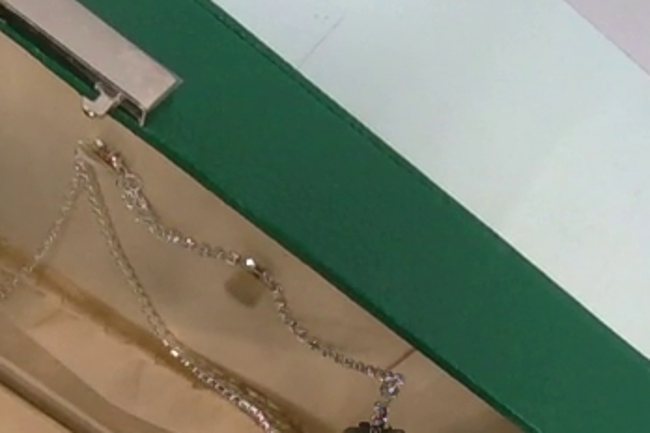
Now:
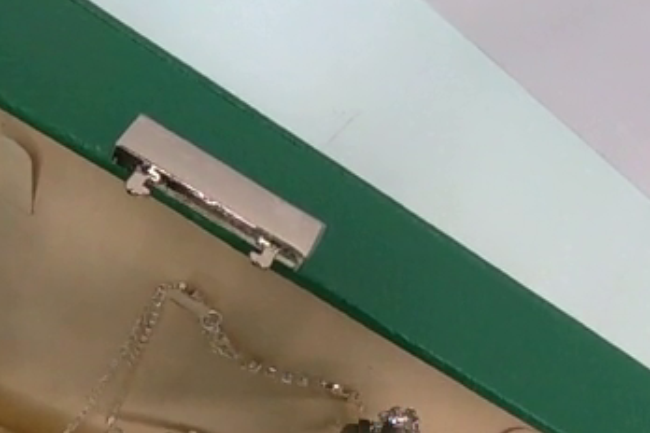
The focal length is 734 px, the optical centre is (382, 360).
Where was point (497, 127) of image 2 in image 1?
[503, 24]
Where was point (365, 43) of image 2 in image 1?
out of view
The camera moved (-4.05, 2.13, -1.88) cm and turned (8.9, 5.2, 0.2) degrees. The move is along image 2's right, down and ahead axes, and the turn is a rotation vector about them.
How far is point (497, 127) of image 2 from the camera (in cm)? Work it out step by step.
Same point in image 1: (503, 24)
Lens distortion: small
Without the rotation = (503, 24) rotated by (-8.9, -5.2, -0.2) degrees = (430, 156)
Parallax in x = 430 - 497 = -67 px
Pixels from centre = 430 - 382 = 48 px
Depth = (focal length * move right - pixels from centre * move ahead) / parallax = (734 * (-4.05) - 48 * (-1.88)) / (-67) = (-2972.7 - (-90.24)) / (-67) = -2882.46 / (-67) = 43.0 cm
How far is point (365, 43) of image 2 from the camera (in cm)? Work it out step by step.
Same point in image 1: out of view, so can't triangulate
Depth by eye ≈ 40.6 cm
